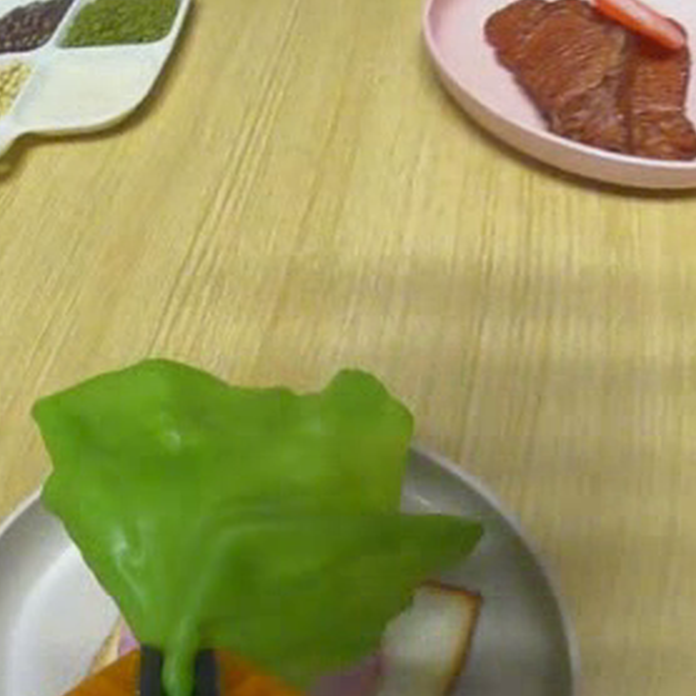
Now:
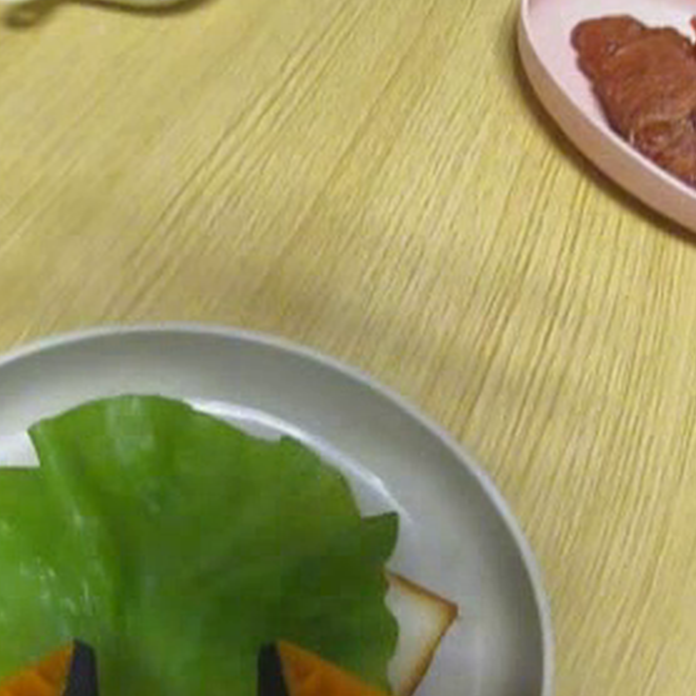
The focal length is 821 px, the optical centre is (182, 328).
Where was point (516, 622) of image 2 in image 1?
[536, 602]
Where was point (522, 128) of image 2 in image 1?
[458, 142]
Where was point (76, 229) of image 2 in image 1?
[93, 347]
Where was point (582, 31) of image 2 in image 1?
[491, 26]
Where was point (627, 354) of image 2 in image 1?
[603, 327]
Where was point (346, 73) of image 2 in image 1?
[286, 141]
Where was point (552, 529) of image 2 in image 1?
[569, 505]
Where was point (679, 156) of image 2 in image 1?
[602, 124]
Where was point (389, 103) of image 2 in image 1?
[330, 158]
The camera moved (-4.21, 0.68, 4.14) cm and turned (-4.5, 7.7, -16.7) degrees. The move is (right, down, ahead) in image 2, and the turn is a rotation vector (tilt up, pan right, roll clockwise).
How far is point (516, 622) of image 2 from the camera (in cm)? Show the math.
Match in image 1: (536, 602)
Lens distortion: too large to triangulate
Depth ≈ 19.2 cm
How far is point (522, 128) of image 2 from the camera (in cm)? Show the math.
Match in image 1: (458, 142)
Lens distortion: too large to triangulate
Depth ≈ 33.4 cm
